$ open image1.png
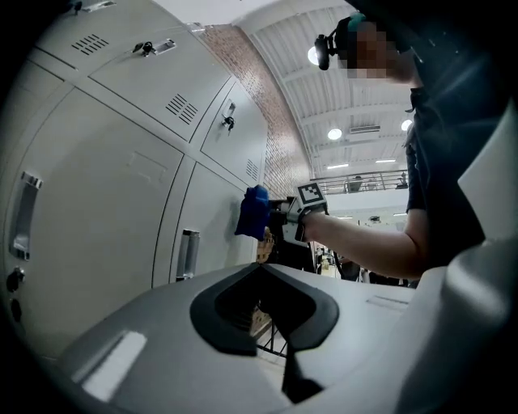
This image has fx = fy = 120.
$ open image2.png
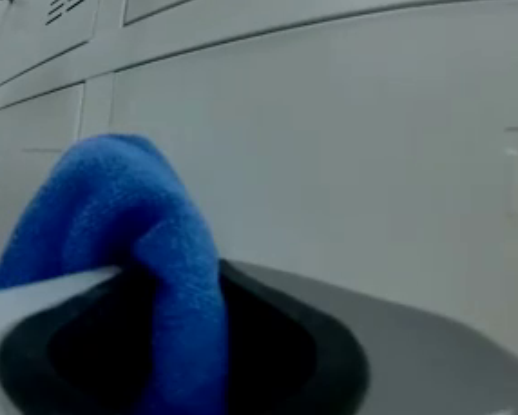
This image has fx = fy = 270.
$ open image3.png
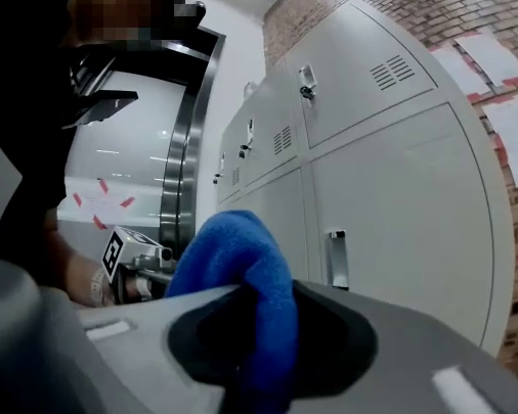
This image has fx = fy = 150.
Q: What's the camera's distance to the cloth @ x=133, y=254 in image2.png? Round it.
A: 0.1 metres from the camera.
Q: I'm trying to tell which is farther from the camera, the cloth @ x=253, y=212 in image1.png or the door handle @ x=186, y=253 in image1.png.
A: The cloth is the more distant one.
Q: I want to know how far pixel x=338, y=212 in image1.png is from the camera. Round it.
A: It's 4.5 metres away.
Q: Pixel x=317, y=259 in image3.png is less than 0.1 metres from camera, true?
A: no
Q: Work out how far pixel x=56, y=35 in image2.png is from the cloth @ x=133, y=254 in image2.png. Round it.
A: The distance is about 0.2 metres.
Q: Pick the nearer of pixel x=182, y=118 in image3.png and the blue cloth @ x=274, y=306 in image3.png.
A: Pretty sure it's the blue cloth @ x=274, y=306 in image3.png.
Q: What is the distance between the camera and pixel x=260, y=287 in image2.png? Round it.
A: It's 0.1 metres away.
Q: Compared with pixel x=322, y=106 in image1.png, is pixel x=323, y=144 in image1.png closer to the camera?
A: no
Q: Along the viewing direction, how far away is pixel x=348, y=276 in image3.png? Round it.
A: Pixel x=348, y=276 in image3.png sits about 0.2 metres away.
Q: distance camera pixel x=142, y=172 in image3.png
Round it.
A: I'd say 0.9 metres.
